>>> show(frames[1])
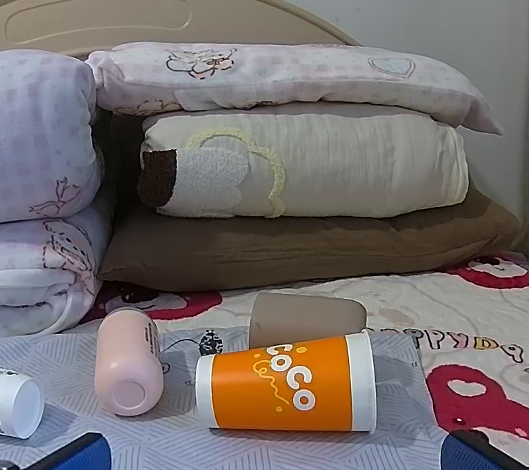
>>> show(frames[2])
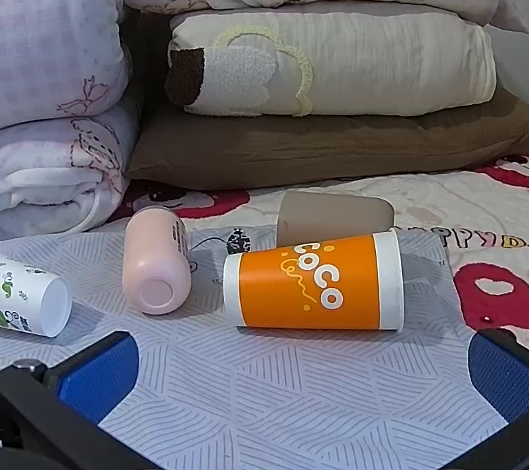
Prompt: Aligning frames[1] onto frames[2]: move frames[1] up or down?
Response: up

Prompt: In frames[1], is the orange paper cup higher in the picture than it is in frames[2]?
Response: no

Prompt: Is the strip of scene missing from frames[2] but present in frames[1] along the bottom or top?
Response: top

